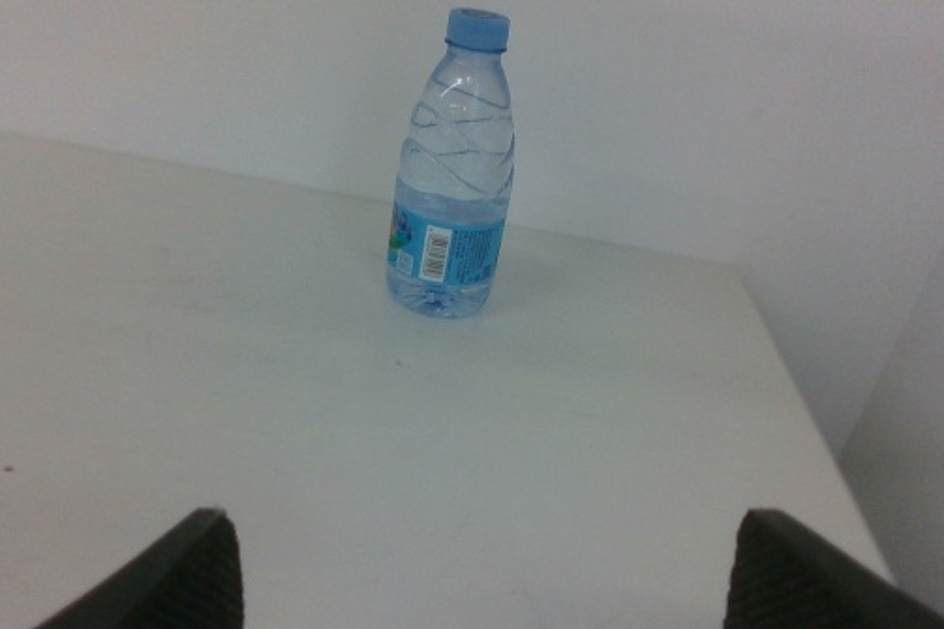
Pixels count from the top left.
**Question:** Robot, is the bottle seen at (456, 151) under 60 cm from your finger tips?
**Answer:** Yes.

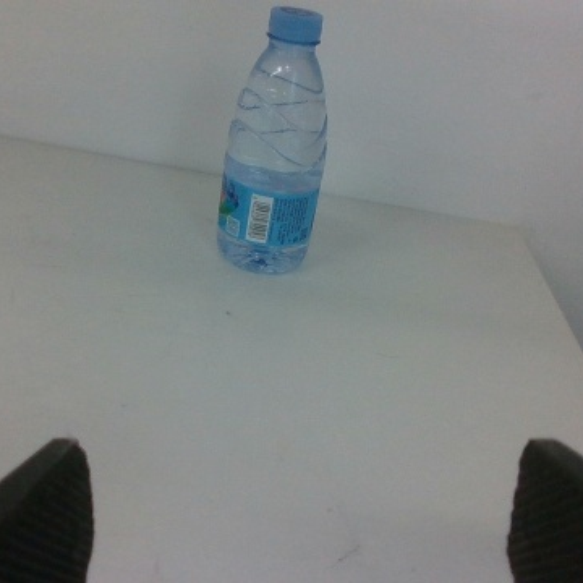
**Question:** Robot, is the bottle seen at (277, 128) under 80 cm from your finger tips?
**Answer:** Yes.

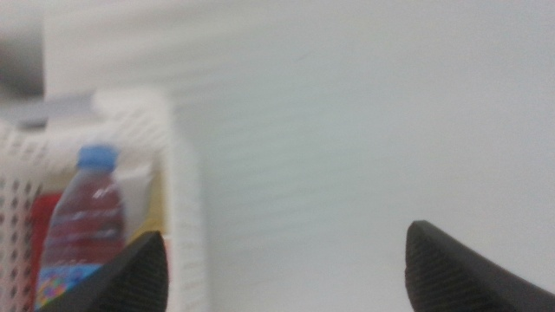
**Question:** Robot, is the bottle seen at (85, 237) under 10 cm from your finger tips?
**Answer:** No.

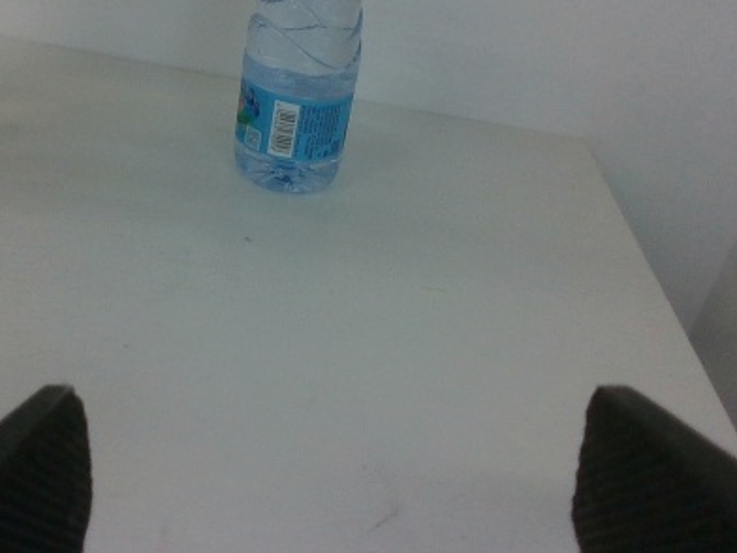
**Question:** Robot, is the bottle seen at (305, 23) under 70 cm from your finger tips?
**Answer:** Yes.

